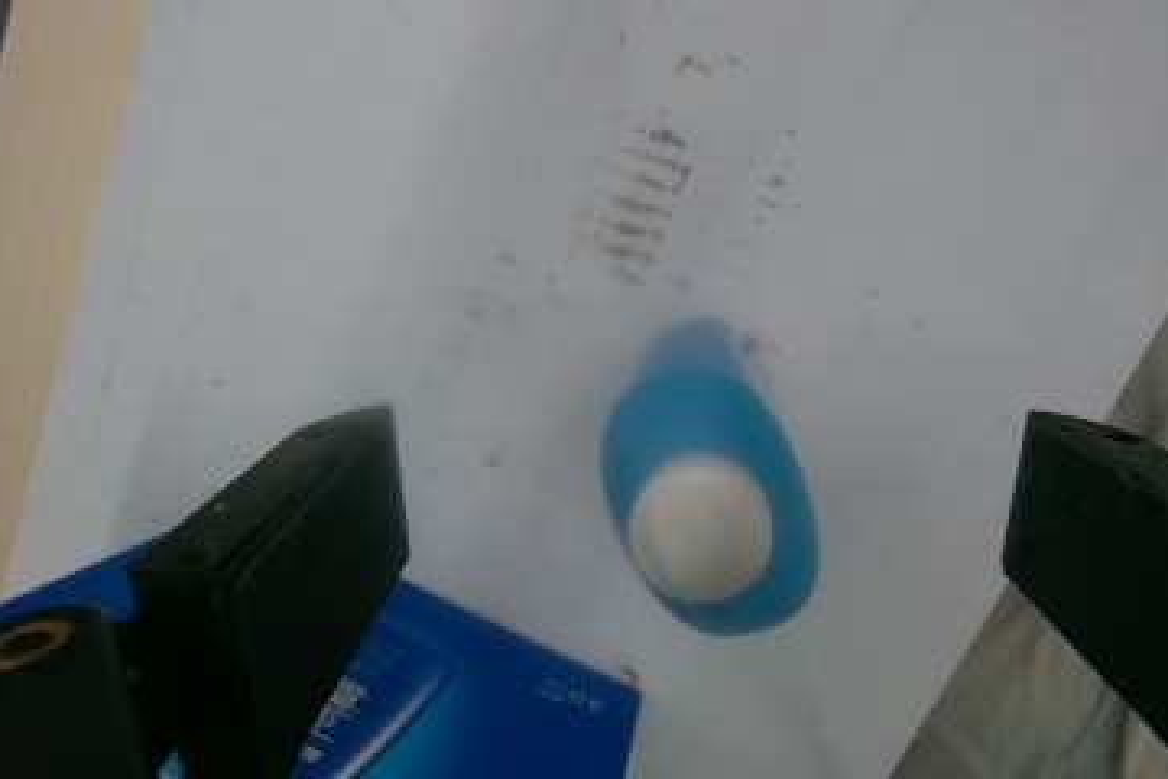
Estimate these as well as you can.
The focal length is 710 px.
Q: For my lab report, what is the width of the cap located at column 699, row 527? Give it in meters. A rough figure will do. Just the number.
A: 0.03
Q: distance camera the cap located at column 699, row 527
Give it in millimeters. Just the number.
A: 153
